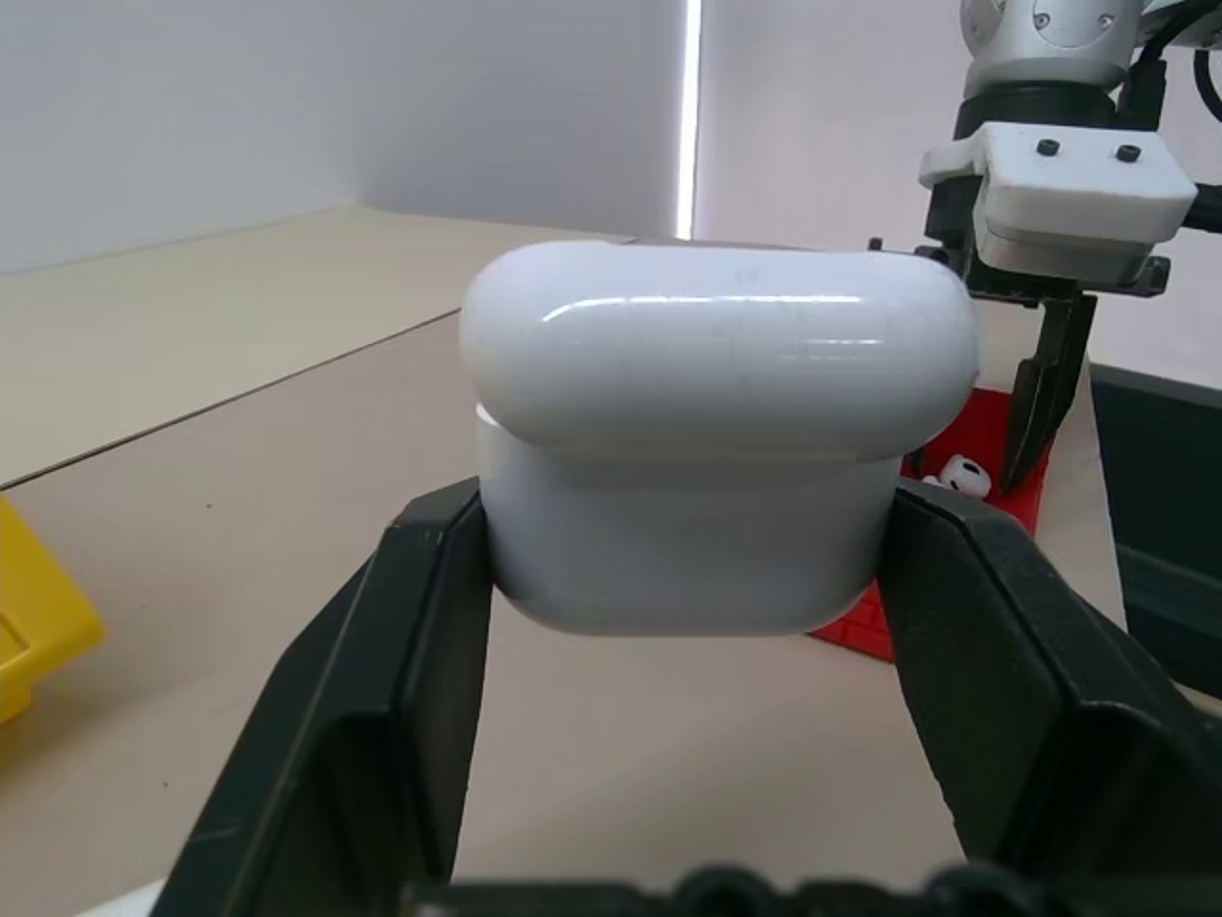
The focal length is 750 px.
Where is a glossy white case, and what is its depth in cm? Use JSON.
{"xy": [701, 415], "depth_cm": 7.0}
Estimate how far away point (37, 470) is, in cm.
29.8
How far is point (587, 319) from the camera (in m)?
0.068
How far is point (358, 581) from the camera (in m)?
0.073
